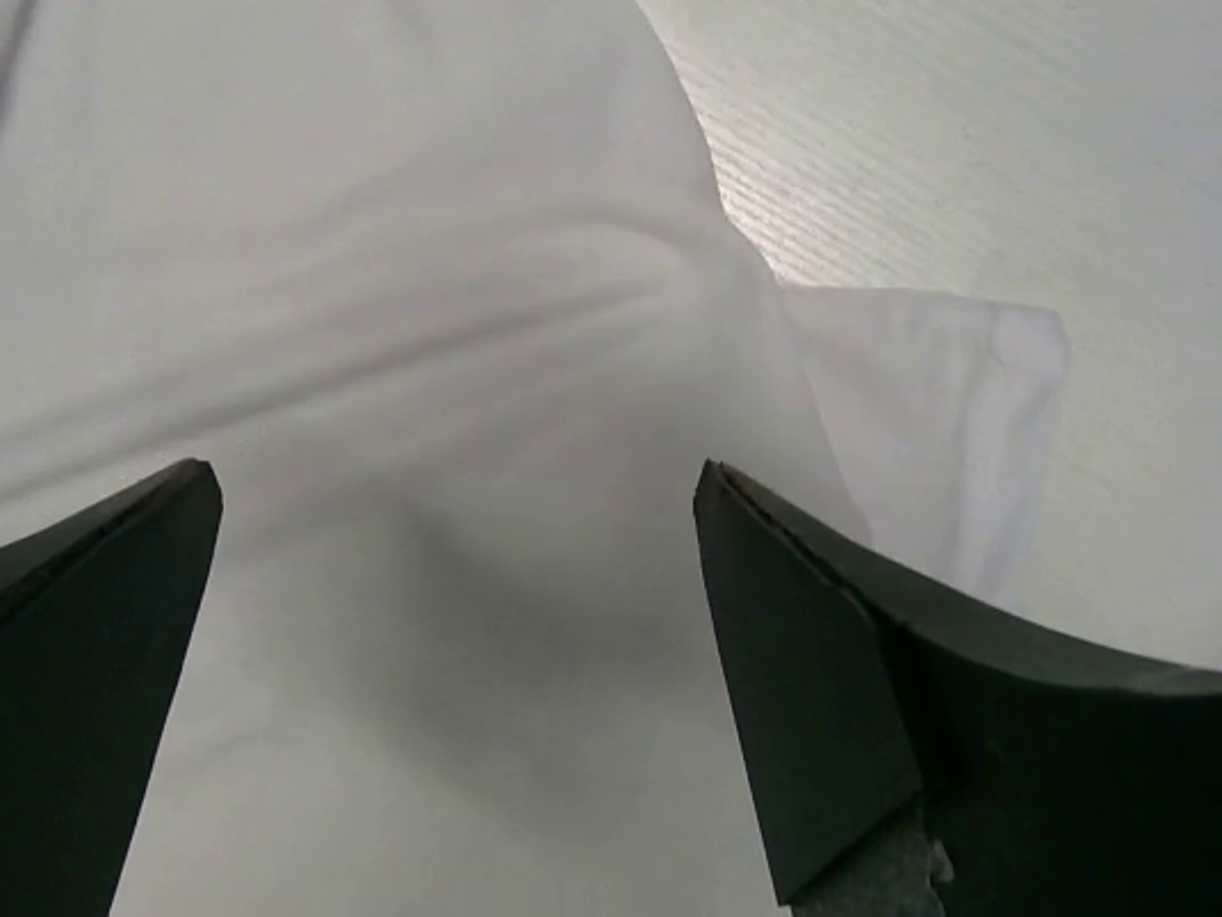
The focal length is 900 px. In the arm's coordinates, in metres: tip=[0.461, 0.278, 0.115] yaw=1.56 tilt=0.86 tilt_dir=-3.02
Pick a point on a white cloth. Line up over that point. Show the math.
White cloth: at (343, 215)
Going straight down, the gripper lands at: (525, 430)
Gap right in the image ≈ -0.051 m
Gap up in the image ≈ 0.059 m
Image right, in the arm's axes = (cos(yaw), sin(yaw)) = (cos(1.56), sin(1.56)) = (0.011, 1.000)
Image up, in the arm's axes = (-sin(yaw), cos(yaw)) = (-1.000, 0.011)
Move = gap right × image right + gap up × image up = -0.051 × (0.011, 1.000) + 0.059 × (-1.000, 0.011) = (-0.060, -0.050) m
Target = tip + move = (0.461, 0.278) + (-0.060, -0.050) = (0.401, 0.228) m
Distance to move = √((-0.060)² + (-0.050)²) = 0.078 m
Lined up before moving (within 0.02 m)? 0.078 ≥ 0.02, so no
